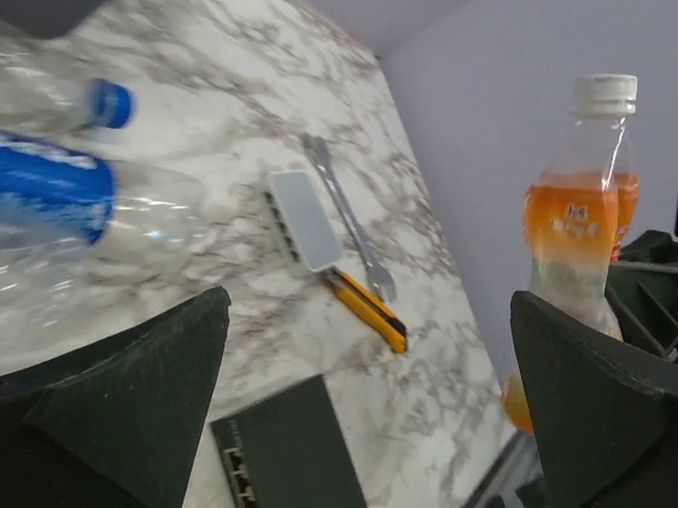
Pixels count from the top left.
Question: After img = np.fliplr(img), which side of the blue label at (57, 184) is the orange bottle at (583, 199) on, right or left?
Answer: left

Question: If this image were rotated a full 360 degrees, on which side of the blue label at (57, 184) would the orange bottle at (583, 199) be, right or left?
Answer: right

